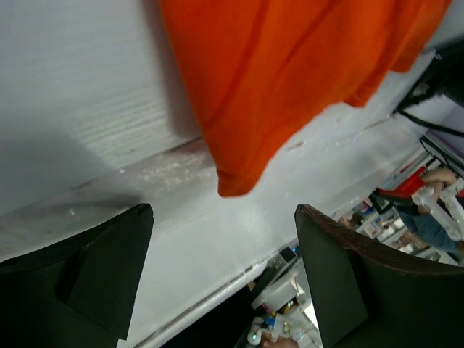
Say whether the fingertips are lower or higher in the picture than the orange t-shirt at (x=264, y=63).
Lower
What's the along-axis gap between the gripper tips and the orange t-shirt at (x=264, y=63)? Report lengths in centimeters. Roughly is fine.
2cm
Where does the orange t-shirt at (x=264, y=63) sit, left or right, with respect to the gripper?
Right
